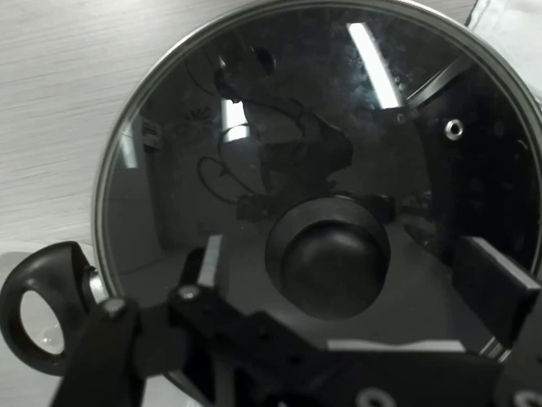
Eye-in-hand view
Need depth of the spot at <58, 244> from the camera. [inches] Somewhere near 9.5 in.
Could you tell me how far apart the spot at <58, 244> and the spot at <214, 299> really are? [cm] About 16.8 cm apart.
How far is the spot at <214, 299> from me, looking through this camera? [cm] Roughly 11.4 cm from the viewpoint.
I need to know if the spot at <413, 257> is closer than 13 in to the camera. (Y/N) Y
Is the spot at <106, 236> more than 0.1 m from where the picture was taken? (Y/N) Y
